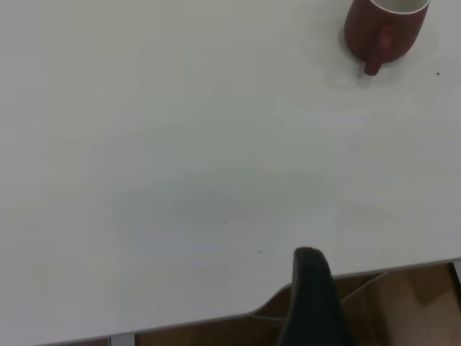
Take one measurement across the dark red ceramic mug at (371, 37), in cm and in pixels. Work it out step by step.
True span ≈ 8.5 cm
Endpoints: (345, 37), (415, 37)
Span in the image = 415 - 345 = 70 px
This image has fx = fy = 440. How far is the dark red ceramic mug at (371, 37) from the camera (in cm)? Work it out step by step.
Distance = focal length * true span / span in the image = 440 * 8.5 / 70 = 53.4 cm
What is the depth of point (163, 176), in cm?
50.2
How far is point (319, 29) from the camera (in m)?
0.60
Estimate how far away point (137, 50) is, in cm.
58.0
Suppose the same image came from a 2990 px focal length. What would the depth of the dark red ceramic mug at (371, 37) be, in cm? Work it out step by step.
Distance = focal length * true span / span in the image = 2990 * 8.5 / 70 = 363.1 cm
